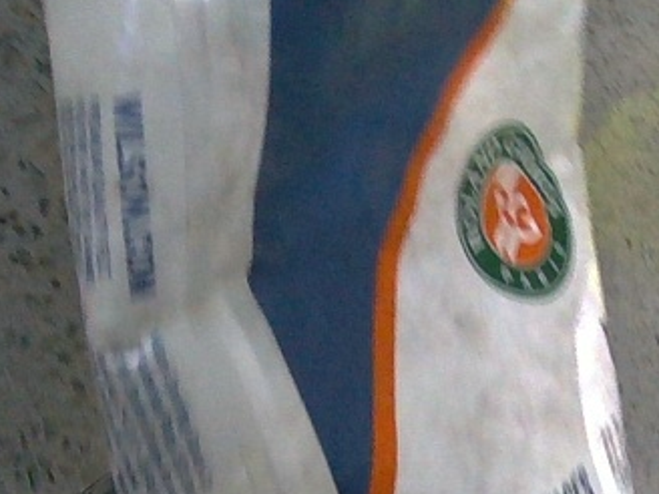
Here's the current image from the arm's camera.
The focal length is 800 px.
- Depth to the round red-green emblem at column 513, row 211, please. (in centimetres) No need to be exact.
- The depth is 12 centimetres.
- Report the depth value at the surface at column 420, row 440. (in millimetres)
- Roughly 95 millimetres from the viewpoint.
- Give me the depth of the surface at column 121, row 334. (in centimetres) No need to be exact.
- 8 centimetres from the camera.
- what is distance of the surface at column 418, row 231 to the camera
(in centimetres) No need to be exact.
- I'd estimate 10 centimetres.
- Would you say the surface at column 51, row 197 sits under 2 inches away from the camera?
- No
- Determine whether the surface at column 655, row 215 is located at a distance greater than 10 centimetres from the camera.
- Yes
